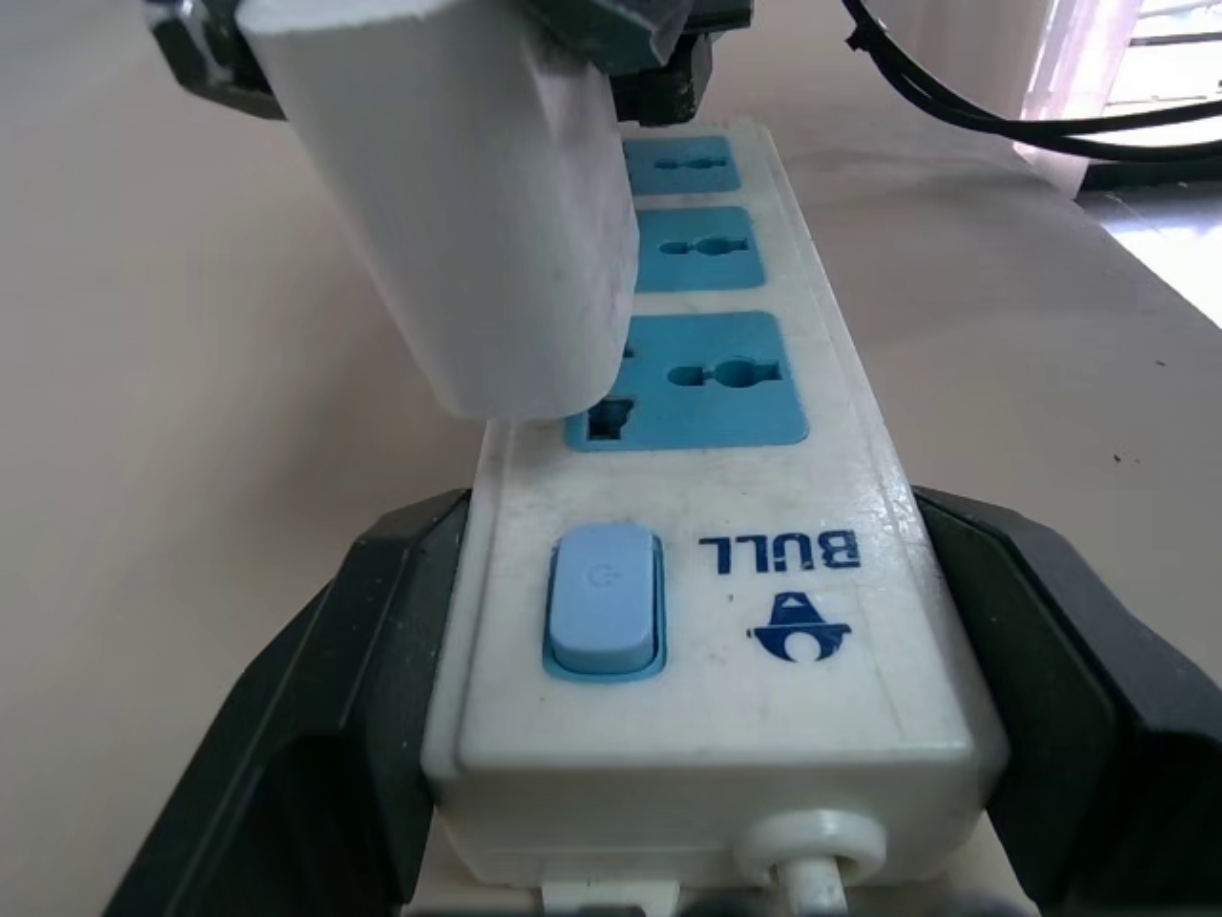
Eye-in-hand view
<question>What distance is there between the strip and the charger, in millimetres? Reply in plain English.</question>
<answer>The estimated distance from the charger to the strip is 52 millimeters.</answer>
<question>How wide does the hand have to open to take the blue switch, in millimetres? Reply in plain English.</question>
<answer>To fit around the blue switch, the fingers should spread 12 millimeters.</answer>
